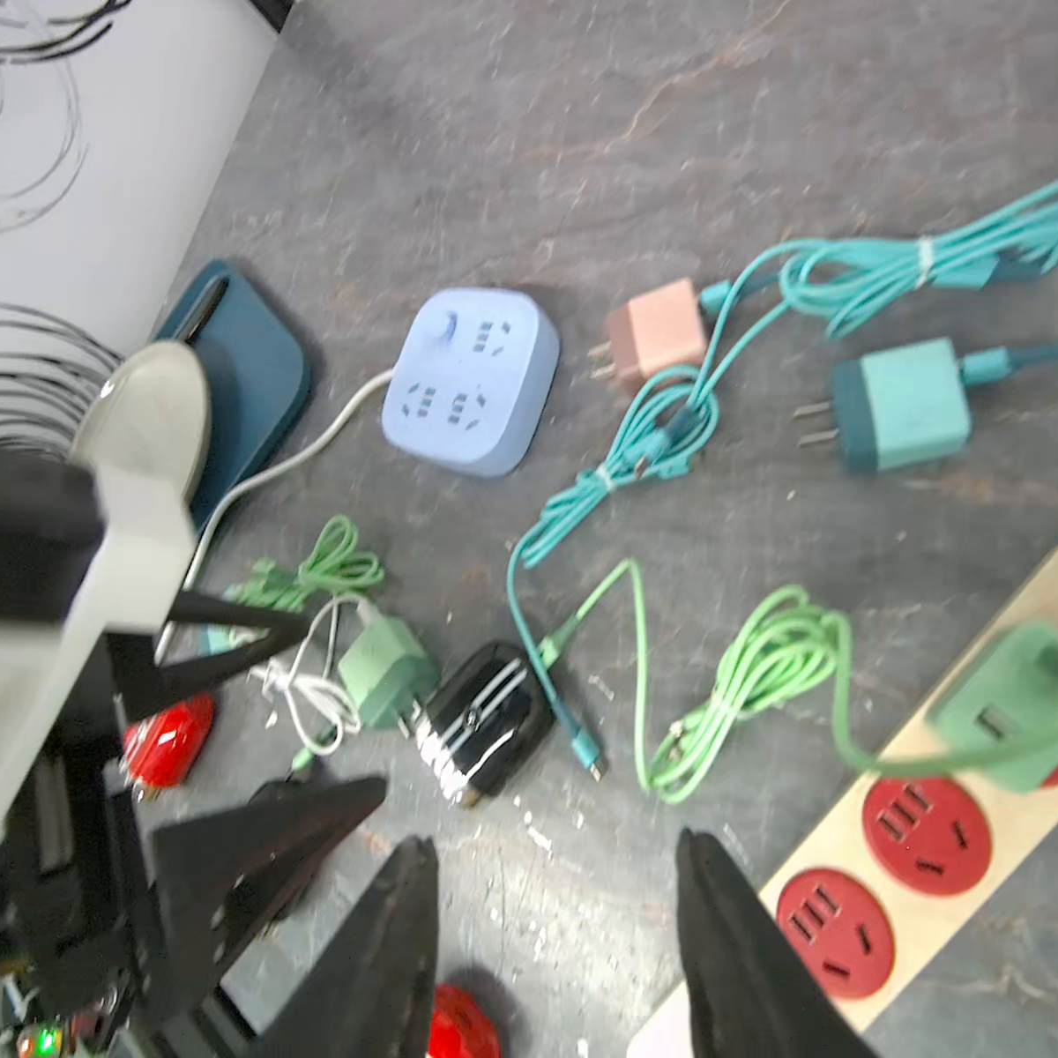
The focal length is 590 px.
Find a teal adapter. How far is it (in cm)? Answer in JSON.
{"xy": [901, 402], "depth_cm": 23.4}
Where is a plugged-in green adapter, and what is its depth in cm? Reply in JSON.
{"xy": [1036, 692], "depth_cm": 15.4}
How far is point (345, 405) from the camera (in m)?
0.428
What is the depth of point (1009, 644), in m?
0.159
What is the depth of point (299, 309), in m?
0.485
